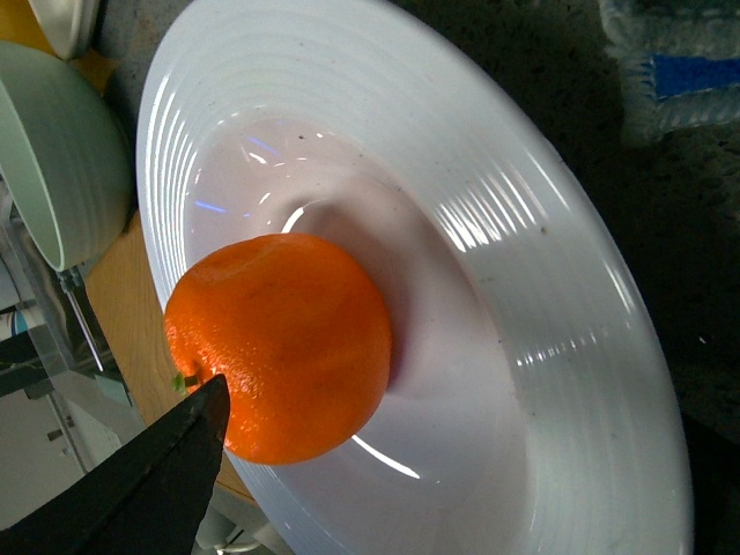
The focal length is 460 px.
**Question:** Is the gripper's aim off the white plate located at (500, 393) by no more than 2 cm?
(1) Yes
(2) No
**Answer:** 2

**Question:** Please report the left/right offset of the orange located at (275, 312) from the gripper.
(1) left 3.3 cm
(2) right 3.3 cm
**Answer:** 1

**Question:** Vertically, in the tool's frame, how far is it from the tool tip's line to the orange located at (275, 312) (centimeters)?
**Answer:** Up 0.1 cm.

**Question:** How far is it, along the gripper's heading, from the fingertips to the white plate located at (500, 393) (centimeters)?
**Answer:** 1.8 cm.

